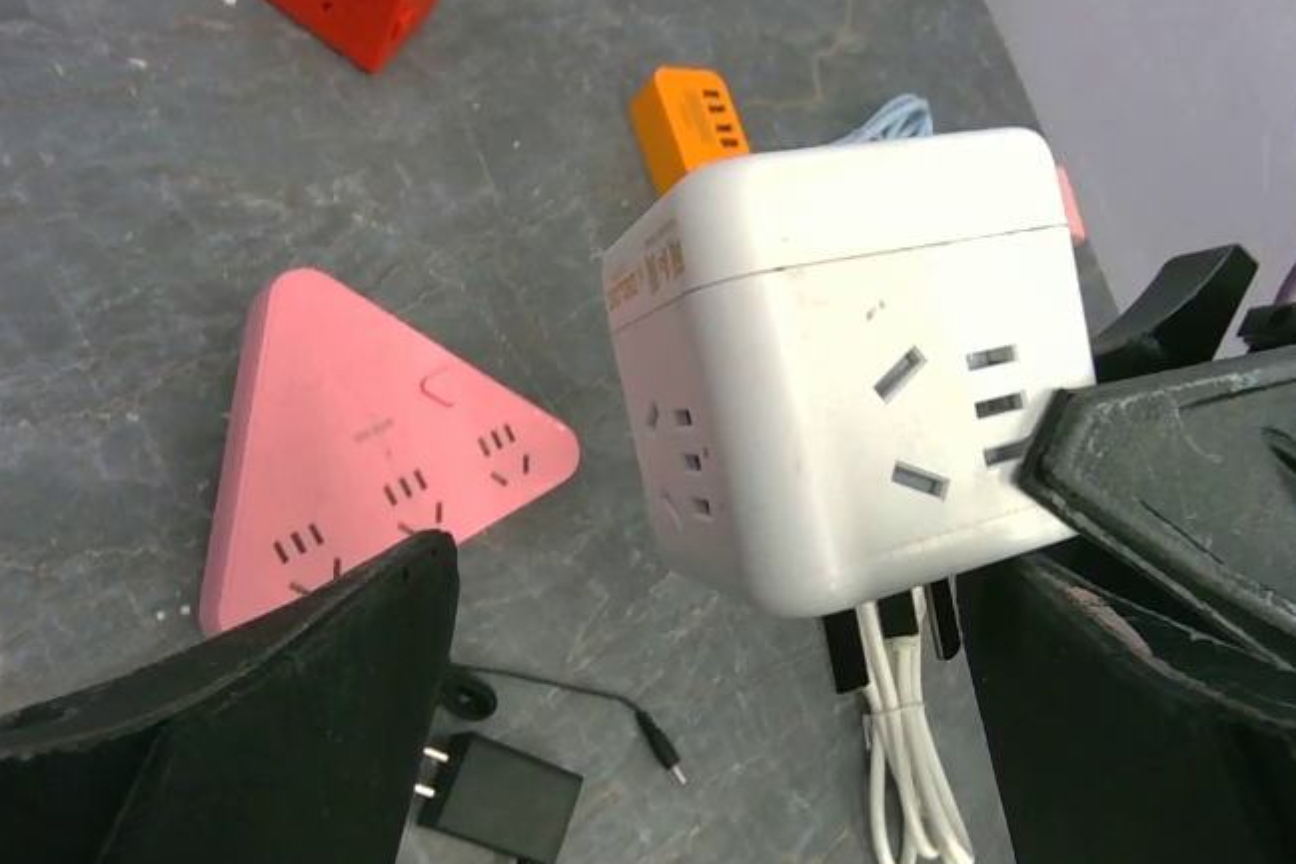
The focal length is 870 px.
If you covered the half of the photo that does show the white cube adapter, which half would stay visible, left or right?
=> Left
Which side edge of the image, right or left, would the white cube adapter reach if pushed sideways along the longest route out?
=> Left
Assuming they are the same real size, which would fill less of this camera's frame, the pink triangular power strip or the white cube adapter?
=> The pink triangular power strip
To centre the pink triangular power strip by extending the frame, which side should I extend, right or left?
=> Left
